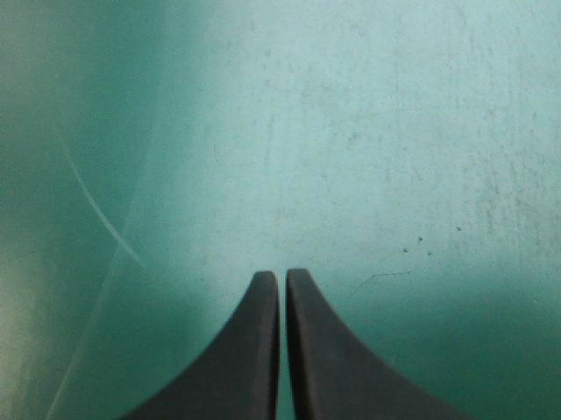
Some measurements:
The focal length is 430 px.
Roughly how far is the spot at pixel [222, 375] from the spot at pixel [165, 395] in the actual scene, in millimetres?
9
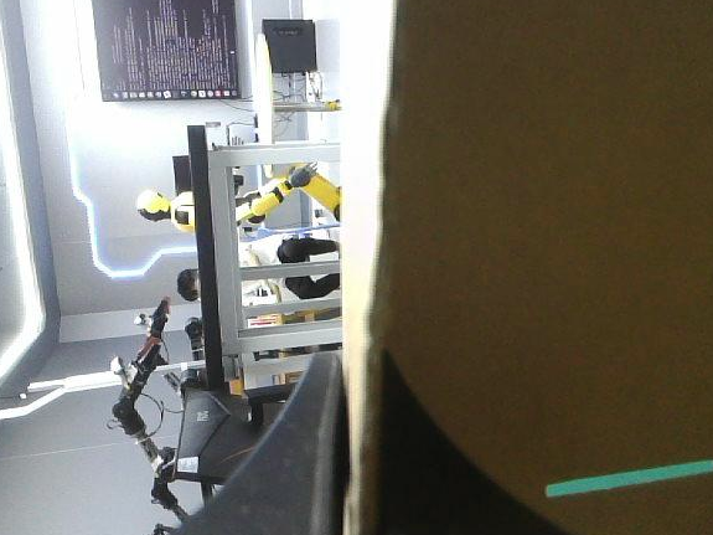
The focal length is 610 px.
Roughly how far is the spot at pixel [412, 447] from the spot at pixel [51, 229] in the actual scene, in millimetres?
5277
